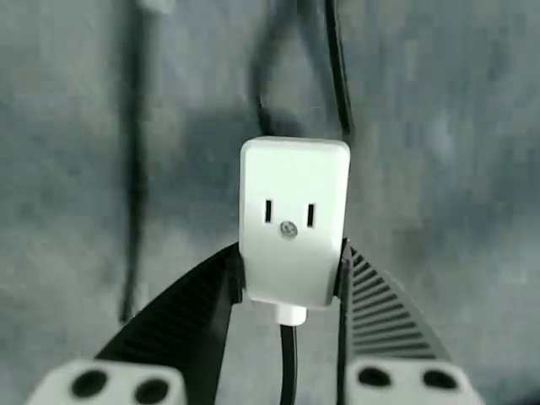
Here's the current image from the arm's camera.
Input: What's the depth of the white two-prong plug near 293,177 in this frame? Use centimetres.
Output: 11.0 centimeters
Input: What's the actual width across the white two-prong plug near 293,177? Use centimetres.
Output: 3.2 centimeters
